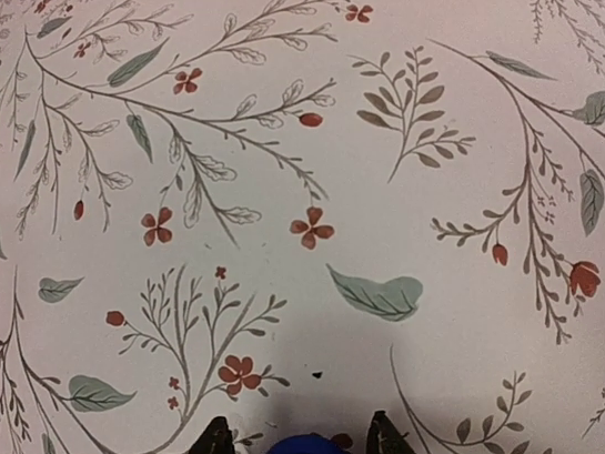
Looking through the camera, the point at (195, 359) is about 0.110 m away.
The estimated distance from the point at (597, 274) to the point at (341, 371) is 0.086 m.
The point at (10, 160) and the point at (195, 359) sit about 0.151 m from each other.
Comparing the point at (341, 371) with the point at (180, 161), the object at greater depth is the point at (180, 161).
